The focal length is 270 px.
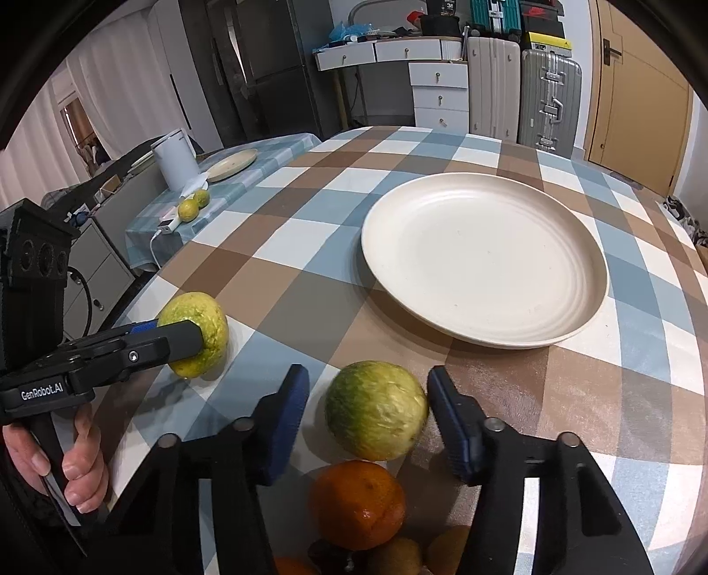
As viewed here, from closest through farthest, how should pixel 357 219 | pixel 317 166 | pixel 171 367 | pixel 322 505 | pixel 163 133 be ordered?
pixel 322 505 → pixel 171 367 → pixel 357 219 → pixel 317 166 → pixel 163 133

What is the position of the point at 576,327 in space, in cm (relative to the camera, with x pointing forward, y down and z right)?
(13.0, 1.3, 12.9)

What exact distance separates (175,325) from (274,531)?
123 millimetres

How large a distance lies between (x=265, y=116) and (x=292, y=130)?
1.084 ft

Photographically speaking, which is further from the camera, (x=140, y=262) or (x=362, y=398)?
(x=140, y=262)

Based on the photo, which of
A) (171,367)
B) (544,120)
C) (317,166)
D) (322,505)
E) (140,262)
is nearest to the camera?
(322,505)

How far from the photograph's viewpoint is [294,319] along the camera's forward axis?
19.3 centimetres

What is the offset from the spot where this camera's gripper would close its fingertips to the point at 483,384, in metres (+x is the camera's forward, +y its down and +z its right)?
(0.014, 0.009, 0.067)

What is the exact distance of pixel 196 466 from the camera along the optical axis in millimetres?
61

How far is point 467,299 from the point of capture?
7.01 inches

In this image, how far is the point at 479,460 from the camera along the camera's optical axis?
0.216ft

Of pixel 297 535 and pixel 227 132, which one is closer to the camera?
pixel 297 535

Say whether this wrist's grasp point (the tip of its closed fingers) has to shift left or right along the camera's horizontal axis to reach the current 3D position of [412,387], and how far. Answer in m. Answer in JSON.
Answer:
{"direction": "right", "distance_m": 0.018}

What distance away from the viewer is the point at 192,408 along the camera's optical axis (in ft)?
0.51

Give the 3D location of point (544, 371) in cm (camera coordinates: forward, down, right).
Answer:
(13.9, 4.0, 11.0)

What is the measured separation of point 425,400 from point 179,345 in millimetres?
124

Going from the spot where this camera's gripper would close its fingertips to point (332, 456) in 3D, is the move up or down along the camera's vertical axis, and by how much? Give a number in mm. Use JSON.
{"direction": "down", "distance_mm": 45}

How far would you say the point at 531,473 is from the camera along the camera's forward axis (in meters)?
0.06

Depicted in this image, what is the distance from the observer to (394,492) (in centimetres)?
9.2

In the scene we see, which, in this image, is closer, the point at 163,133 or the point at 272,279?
the point at 272,279

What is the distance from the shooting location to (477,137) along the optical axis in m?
0.39

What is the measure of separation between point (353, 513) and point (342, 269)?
6.88 inches

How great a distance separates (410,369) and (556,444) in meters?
0.10

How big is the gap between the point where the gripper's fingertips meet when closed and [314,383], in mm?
46

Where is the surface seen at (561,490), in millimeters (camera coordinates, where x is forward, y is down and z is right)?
(46, 50, 53)

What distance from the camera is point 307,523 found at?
10.7cm

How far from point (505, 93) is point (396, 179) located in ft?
4.75
